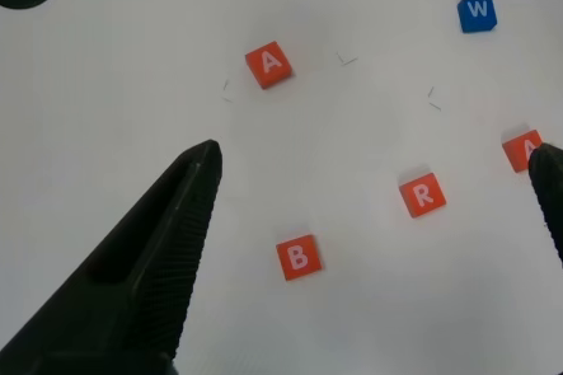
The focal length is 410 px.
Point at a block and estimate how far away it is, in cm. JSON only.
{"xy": [267, 62], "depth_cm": 34.6}
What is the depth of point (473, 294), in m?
0.35
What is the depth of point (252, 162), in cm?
34.5
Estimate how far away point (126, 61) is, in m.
0.35
